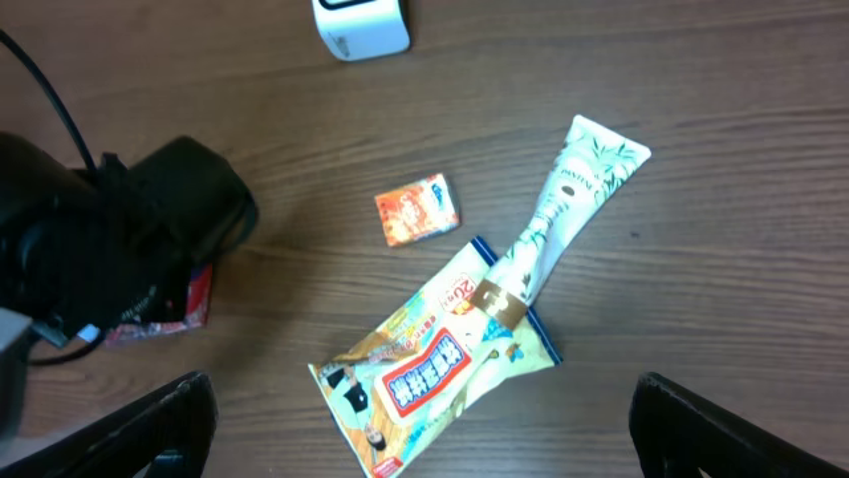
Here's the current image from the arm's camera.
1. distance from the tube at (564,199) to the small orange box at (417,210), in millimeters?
136 mm
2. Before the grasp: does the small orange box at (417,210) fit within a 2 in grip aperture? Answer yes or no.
No
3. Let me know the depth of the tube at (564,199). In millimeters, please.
372 mm
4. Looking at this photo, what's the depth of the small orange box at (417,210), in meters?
0.420 m
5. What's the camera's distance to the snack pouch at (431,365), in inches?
15.6 in
